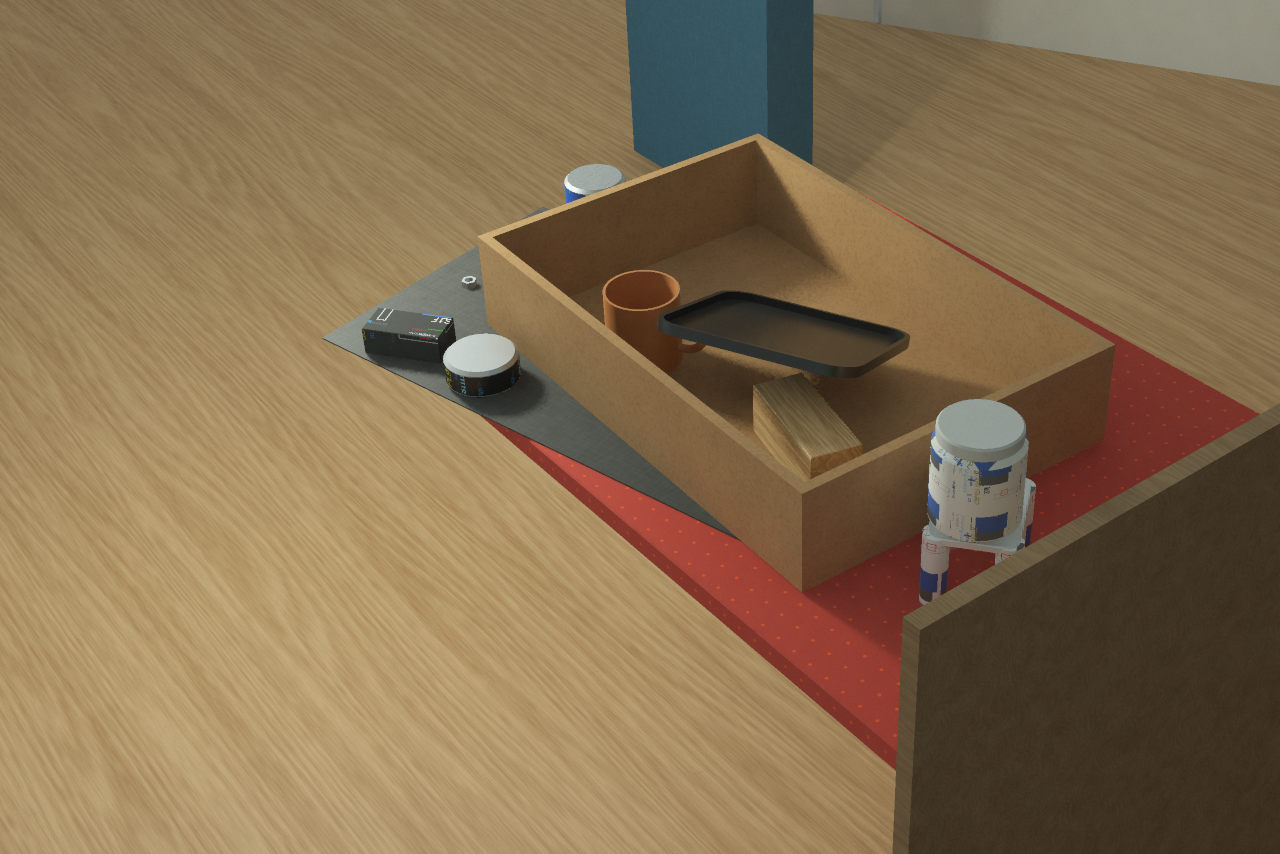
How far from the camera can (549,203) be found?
13.654 ft

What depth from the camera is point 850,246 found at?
2.167 m

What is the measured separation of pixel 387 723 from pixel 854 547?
1.281 m

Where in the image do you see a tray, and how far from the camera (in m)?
(785, 333), 1.967 m

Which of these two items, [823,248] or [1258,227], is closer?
[823,248]

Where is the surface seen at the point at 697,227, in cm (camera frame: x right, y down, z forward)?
(7.1, -24.6, 226.8)

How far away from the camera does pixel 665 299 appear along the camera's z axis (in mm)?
2082

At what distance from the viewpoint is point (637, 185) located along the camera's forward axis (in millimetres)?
2181

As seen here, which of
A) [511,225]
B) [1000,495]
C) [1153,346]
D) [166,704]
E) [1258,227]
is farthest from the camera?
[1258,227]

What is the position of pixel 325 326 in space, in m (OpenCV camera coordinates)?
(-0.648, -0.207, 3.788)

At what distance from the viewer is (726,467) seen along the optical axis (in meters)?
1.792

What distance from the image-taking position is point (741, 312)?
6.660 feet

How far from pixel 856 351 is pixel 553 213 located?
0.418 meters

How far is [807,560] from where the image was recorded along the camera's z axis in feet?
5.698

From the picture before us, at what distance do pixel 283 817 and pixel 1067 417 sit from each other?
4.588 ft

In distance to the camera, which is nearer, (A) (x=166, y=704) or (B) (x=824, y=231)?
(B) (x=824, y=231)

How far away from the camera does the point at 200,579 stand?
10.343 ft

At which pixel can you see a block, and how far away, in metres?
(801, 427), 1.865 metres

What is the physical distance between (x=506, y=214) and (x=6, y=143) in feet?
4.440
